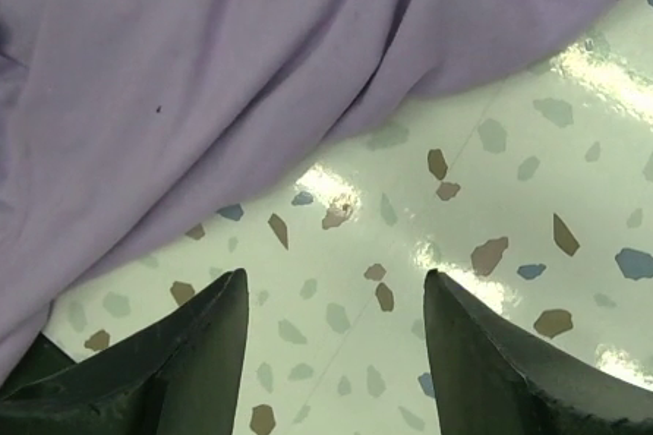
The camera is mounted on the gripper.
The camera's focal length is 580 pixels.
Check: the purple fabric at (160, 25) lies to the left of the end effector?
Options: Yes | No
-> Yes
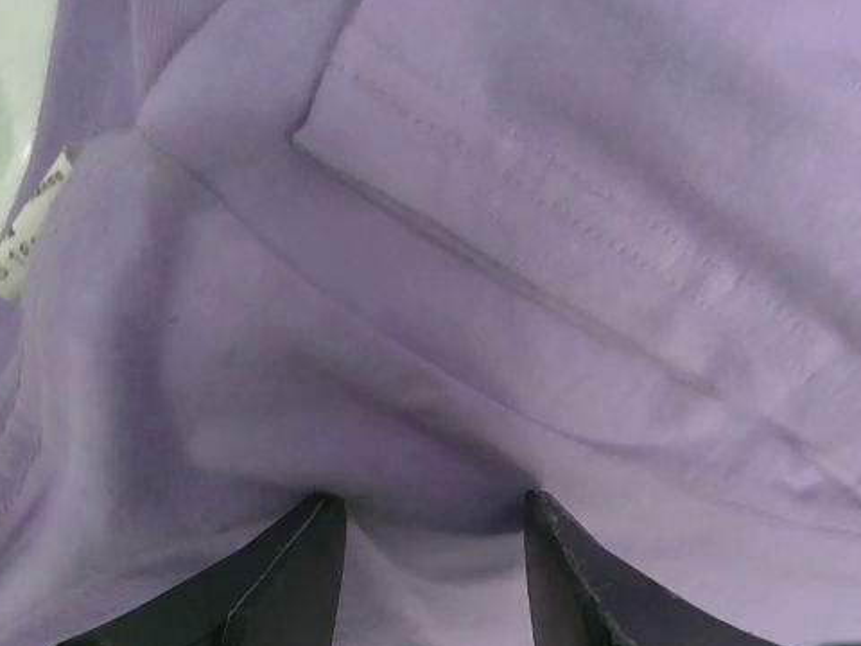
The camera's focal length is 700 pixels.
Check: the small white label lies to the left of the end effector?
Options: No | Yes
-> Yes
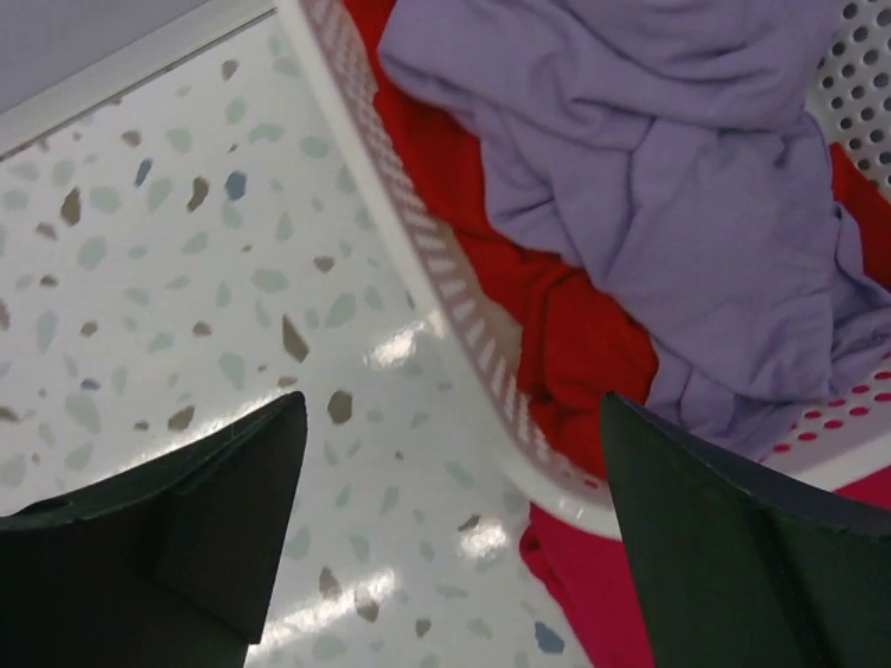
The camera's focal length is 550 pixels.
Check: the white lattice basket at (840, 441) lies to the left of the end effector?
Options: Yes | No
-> No
